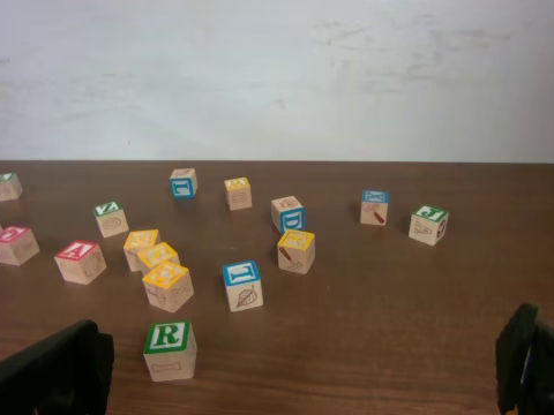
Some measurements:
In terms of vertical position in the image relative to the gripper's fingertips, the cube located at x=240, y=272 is further up.
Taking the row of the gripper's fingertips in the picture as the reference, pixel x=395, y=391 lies below it.
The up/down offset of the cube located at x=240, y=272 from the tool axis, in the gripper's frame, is 0.123 metres down.
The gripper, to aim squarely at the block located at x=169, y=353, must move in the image down.
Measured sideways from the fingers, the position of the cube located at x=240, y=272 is 0.042 metres to the left.
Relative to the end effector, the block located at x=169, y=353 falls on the left.
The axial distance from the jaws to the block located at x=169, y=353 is 0.126 metres.
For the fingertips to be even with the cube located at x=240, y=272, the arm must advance 0.210 metres.
